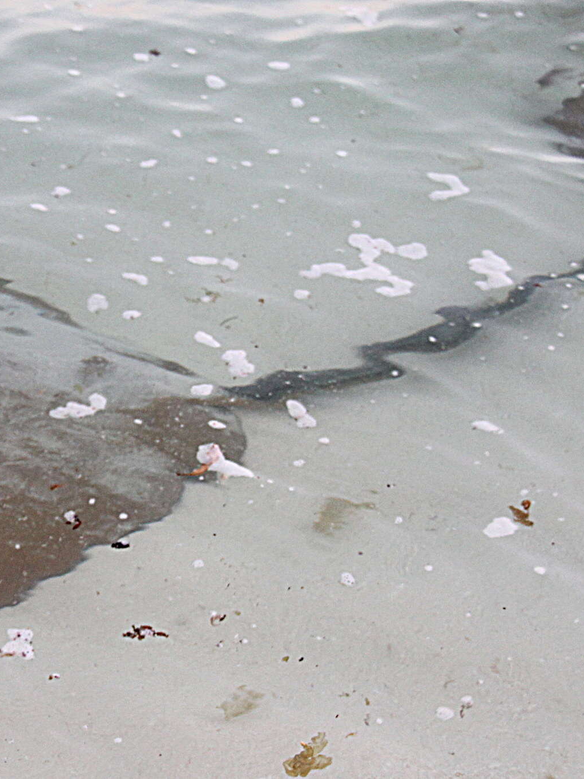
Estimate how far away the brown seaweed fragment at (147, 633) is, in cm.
227.7
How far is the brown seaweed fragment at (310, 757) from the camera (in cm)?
197.9
